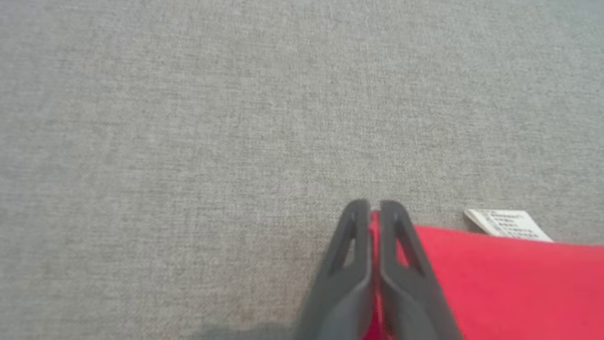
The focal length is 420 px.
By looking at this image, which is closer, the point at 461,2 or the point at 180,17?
the point at 180,17

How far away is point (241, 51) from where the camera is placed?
16.8cm

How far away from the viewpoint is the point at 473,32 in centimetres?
18.9

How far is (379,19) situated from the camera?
0.185 metres

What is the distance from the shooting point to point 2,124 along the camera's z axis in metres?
0.146

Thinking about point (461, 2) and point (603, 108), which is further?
point (461, 2)

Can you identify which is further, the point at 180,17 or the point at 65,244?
the point at 180,17

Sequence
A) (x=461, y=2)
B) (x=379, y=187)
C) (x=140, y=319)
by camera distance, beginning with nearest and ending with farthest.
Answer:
(x=140, y=319)
(x=379, y=187)
(x=461, y=2)

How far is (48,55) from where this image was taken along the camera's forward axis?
0.159 metres

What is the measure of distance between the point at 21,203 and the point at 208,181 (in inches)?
2.03

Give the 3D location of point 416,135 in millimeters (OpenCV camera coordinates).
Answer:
(44, -13, 157)

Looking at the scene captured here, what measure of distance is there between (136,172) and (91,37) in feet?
0.195

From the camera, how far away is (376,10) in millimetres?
188

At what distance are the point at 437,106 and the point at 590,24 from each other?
5.13 inches

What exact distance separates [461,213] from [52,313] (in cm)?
12.5

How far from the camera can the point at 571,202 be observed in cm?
14.9

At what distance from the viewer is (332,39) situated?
0.176m

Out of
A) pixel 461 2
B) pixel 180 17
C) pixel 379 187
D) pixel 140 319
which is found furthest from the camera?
pixel 461 2

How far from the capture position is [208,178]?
0.142 meters

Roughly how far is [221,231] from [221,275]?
0.53 inches

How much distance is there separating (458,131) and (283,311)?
0.308 ft

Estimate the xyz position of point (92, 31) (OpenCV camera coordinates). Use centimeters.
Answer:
(-7.6, -5.1, 16.5)

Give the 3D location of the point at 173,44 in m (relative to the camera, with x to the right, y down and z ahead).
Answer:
(-0.048, -0.047, 0.166)
